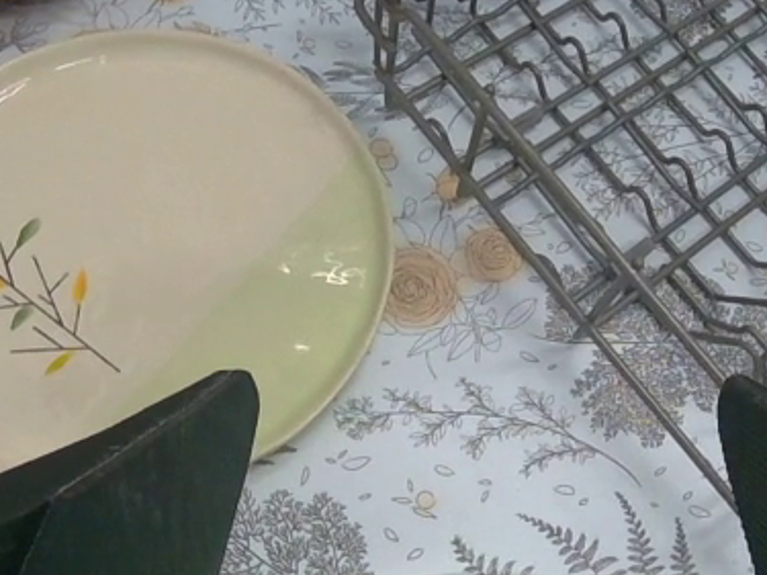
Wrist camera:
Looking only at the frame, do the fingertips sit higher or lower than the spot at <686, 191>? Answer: lower
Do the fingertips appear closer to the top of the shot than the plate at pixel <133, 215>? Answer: no
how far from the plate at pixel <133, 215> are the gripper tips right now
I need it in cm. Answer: about 24.9 centimetres
